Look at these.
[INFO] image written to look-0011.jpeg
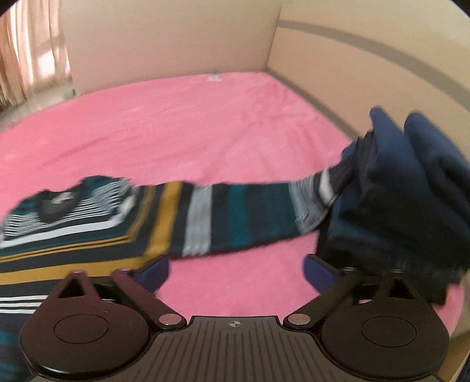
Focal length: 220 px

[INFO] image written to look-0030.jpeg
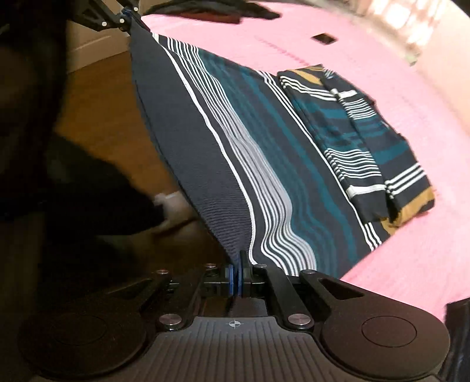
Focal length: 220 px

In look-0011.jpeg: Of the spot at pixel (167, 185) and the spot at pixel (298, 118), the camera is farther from the spot at pixel (298, 118).
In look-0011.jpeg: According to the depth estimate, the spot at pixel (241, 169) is 46.8 cm from the camera.
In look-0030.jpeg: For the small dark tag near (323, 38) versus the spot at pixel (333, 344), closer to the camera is the spot at pixel (333, 344).
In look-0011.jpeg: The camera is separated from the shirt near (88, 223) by 34.2 cm.
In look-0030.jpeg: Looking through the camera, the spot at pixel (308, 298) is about 7.6 cm away.
